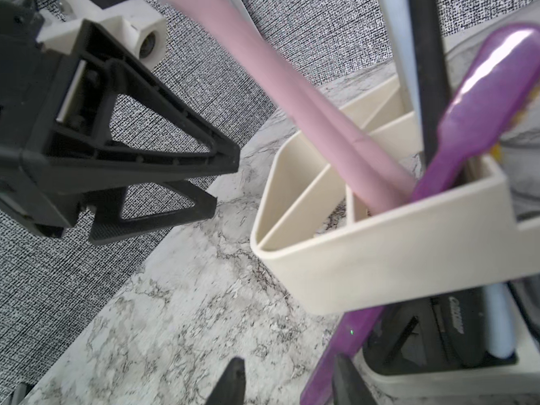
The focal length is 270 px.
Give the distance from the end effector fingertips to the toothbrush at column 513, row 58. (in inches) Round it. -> 4 inches
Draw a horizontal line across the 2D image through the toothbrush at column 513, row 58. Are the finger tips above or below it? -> below
